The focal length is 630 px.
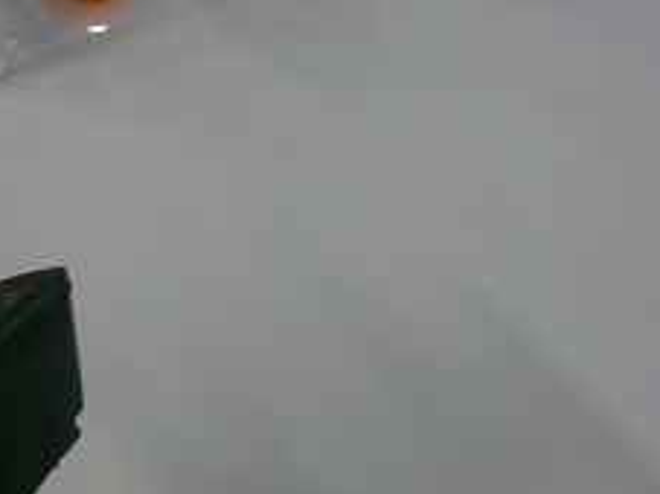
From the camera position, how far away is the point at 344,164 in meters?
0.267

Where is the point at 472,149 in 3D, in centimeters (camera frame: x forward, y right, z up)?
(27.7, 6.2, 4.3)

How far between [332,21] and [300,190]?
0.112 meters

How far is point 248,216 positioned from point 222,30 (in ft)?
0.381

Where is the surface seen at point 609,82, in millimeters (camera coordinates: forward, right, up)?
(307, 136, 80)

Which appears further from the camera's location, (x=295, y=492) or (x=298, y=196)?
(x=298, y=196)

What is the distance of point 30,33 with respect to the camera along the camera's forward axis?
0.989 feet

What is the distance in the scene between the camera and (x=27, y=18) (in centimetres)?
30.6

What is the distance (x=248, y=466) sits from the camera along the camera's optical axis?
195mm

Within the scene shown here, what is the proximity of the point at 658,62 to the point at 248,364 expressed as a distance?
0.258 metres

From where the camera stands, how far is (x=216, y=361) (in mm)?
214

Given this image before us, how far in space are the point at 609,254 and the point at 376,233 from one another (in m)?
0.092

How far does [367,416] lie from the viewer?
0.676ft

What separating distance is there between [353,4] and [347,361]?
20.2cm

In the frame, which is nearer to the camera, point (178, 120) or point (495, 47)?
point (178, 120)

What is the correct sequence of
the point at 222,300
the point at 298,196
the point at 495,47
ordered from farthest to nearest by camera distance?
the point at 495,47, the point at 298,196, the point at 222,300

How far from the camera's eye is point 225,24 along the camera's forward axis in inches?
12.36

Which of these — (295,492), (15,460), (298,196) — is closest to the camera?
(15,460)

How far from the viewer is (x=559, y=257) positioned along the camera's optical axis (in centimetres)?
24.7

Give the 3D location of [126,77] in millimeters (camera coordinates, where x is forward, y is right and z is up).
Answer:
(289, -93, 78)

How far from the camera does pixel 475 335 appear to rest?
0.226 meters

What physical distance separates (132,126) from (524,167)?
0.170 metres
